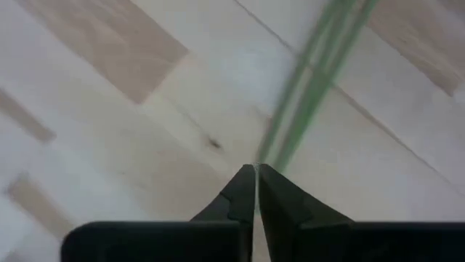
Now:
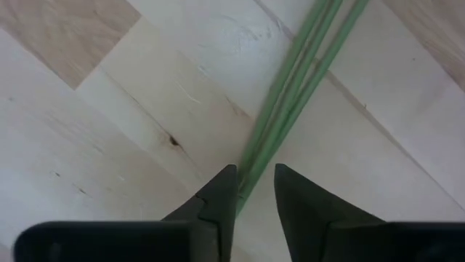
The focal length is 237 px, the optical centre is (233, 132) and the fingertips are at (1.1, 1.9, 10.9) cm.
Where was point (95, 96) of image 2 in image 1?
[154, 111]
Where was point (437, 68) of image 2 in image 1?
[423, 78]
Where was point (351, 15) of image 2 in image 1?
[348, 40]
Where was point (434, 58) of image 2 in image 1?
[420, 70]
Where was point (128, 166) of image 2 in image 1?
[179, 165]
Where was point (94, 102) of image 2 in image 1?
[152, 116]
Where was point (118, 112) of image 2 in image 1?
[172, 123]
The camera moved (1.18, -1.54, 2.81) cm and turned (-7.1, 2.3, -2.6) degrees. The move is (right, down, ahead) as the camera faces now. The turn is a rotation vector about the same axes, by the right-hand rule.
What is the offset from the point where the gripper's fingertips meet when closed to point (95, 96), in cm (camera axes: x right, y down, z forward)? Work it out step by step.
In image 1: (154, 111)
Lens distortion: small
Corrected for the turn = (154, 111) rotated by (7.1, -2.3, 2.6) degrees = (143, 76)
Disparity in x = 143 - 95 = 48 px
Pixels from centre = 143 - 233 = -90 px
Depth = (focal length · move right - pixels from centre · move ahead) / disparity = (237 · 1.18 - (-90) · 2.81) / 48 = (279.66 - (-252.9)) / 48 = 532.56 / 48 = 11.1 cm
Right of the camera = (x - centre x) · depth / focal length = (95 - 233) · 11.1 / 237 = -6.5 cm
Down from the camera = (y - centre y) · depth / focal length = (96 - 132) · 11.1 / 237 = -1.7 cm
From the fingertips = (right, down, depth) - fingertips = (-6.5, -1.7, 11.1) - (1.1, 1.9, 10.9) = (-7.6, -3.6, 0.2) cm
Between the fingers? no
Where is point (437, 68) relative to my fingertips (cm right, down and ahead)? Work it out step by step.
In image 1: (423, 78)
Lens distortion: small, but the shift is too small to rely on once the turn is undone
Depth by eye ≈ 12.2 cm
Right of the camera = (x - centre x) · depth / focal length = (437 - 233) · 12.2 / 237 = 10.5 cm
Down from the camera = (y - centre y) · depth / focal length = (68 - 132) · 12.2 / 237 = -3.3 cm
From the fingertips = (right, down, depth) - fingertips = (10.5, -3.3, 12.2) - (1.1, 1.9, 10.9) = (9.4, -5.2, 1.3) cm
Between the fingers? no
